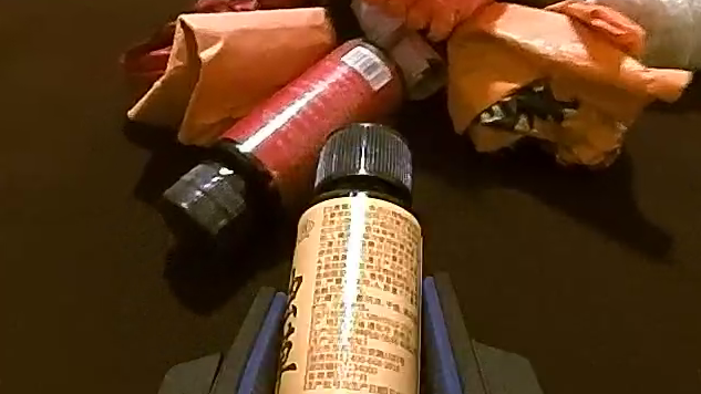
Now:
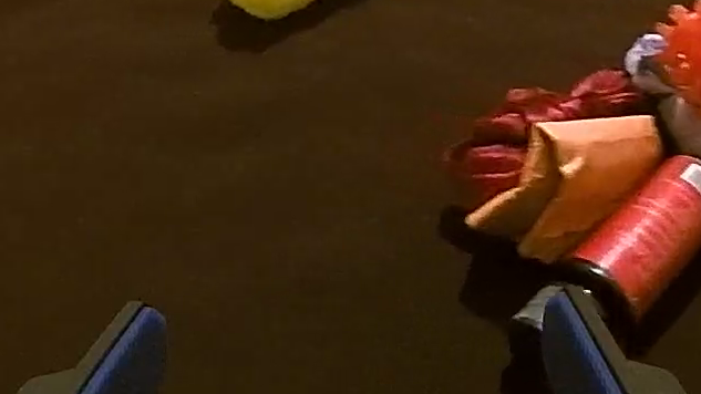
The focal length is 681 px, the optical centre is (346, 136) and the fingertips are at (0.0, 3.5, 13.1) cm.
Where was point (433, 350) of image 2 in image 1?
[103, 238]
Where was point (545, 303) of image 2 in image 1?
[186, 182]
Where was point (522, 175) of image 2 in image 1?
[167, 64]
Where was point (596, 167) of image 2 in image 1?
[242, 53]
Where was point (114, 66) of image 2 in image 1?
out of view
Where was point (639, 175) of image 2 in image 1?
[304, 62]
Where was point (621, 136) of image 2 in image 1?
[279, 25]
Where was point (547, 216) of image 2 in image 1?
[195, 101]
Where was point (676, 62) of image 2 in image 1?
out of view
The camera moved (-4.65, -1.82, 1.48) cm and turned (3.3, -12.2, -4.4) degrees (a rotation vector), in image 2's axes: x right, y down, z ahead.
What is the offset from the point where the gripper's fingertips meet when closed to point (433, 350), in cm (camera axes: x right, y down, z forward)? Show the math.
In image 1: (103, 238)
Lens distortion: too large to triangulate
Estimated depth ≈ 15.0 cm
Right of the camera ≈ 2.0 cm
Down from the camera ≈ 4.9 cm
Offset = (right, down, depth) - fingertips = (2.0, 4.9, 15.0) - (0.0, 3.5, 13.1) = (2.0, 1.4, 1.9) cm
Between the fingers? no
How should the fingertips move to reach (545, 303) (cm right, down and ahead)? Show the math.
In image 1: (186, 182)
Lens distortion: small
Without the rotation = (186, 182) rotated by (-3.3, 12.2, 4.4) degrees = (329, 213)
Shift in x = 329 - 545 = -216 px
Pixels from centre = 329 - 346 = -17 px
Depth = (focal length * move right - pixels from centre * move ahead) / shift = (681 * (-4.65) - (-17) * 1.48) / (-216) = (-3166.65 - (-25.16)) / (-216) = -3141.49 / (-216) = 14.5 cm
Right of the camera ≈ 4.5 cm
Down from the camera ≈ 3.8 cm
Offset = (right, down, depth) - fingertips = (4.5, 3.8, 14.5) - (0.0, 3.5, 13.1) = (4.5, 0.3, 1.4) cm
Between the fingers? maybe
